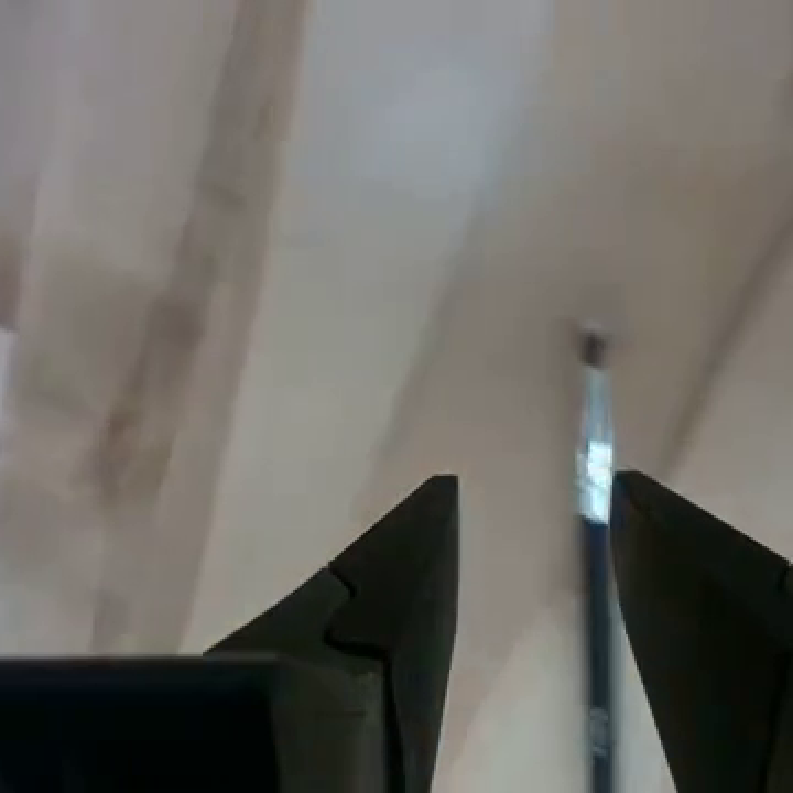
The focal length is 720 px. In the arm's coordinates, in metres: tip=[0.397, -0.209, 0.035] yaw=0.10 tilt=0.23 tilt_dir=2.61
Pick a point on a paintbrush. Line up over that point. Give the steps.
Paintbrush: at (593, 496)
Going straight down, the gripper lands at: (572, 442)
Error right in the picture ≈ 0.005 m
Error up in the picture ≈ -0.012 m
Picture right, in the arm's axes = (cos(yaw), sin(yaw)) = (cos(0.10), sin(0.10)) = (0.995, 0.100)
Picture up, in the arm's axes = (-sin(yaw), cos(yaw)) = (-0.100, 0.995)
Move = error right * picture right + error up * picture up = 0.005 * (0.995, 0.100) + (-0.012) * (-0.100, 0.995) = (0.006, -0.011) m
Target = tip + move = (0.397, -0.209) + (0.006, -0.011) = (0.403, -0.220) m
Length of the move = sqrt(0.006^2 + (-0.011)^2) = 0.013 m
Lined up before moving (within 0.02 m)? 0.013 < 0.02, so yes
